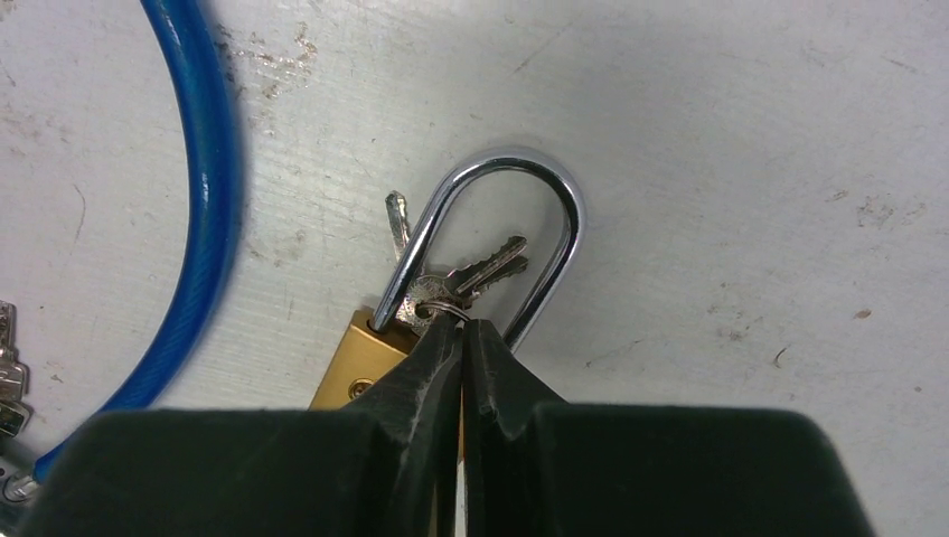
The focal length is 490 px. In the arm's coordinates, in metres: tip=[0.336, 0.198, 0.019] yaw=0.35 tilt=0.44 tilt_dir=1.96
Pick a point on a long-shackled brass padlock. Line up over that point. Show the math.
Long-shackled brass padlock: pixel (377, 344)
Where the gripper would land: (462, 308)
Offset right in the picture ≈ -0.026 m
Offset up in the picture ≈ -0.007 m
Picture right, in the arm's axes = (cos(yaw), sin(yaw)) = (cos(0.35), sin(0.35)) = (0.939, 0.343)
Picture up, in the arm's axes = (-sin(yaw), cos(yaw)) = (-0.343, 0.939)
Move = offset right * picture right + offset up * picture up = -0.026 * (0.939, 0.343) + (-0.007) * (-0.343, 0.939) = (-0.022, -0.015) m
Target = tip + move = (0.336, 0.198) + (-0.022, -0.015) = (0.314, 0.183) m
Distance to move = sqrt((-0.022)^2 + (-0.015)^2) = 0.027 m
Lined up before the move (within 0.02 m)? 0.027 >= 0.02, so no
